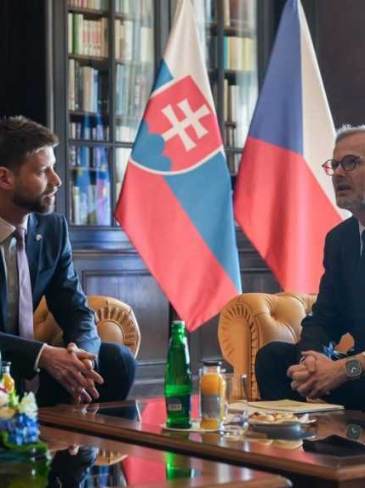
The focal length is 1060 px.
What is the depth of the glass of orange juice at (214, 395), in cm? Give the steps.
Opposite edges: (212, 360), (212, 430)
Actual span: about 14.9 cm
Span in pixels = 430 - 360 = 70 px
Distance from the camera = focal length * actual span / span in pixels = 1060 * 14.9 / 70 = 225.6 cm
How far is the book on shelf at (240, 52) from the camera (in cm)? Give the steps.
Opposite edges: (240, 37), (240, 71)
Actual span: about 17.7 cm
Span in pixels = 71 - 37 = 34 px
Distance from the camera = focal length * actual span / span in pixels = 1060 * 17.7 / 34 = 551.8 cm
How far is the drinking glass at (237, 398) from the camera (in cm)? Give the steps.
Opposite edges: (235, 373), (234, 424)
Actual span: about 11.2 cm
Span in pixels = sqrt((235 - 234)^2 + (424 - 373)^2) = 51 px
Distance from the camera = focal length * actual span / span in pixels = 1060 * 11.2 / 51 = 232.8 cm
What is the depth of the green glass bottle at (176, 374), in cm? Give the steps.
Opposite edges: (178, 320), (178, 428)
Actual span: about 23.7 cm
Span in pixels = 428 - 320 = 108 px
Distance from the camera = focal length * actual span / span in pixels = 1060 * 23.7 / 108 = 232.6 cm
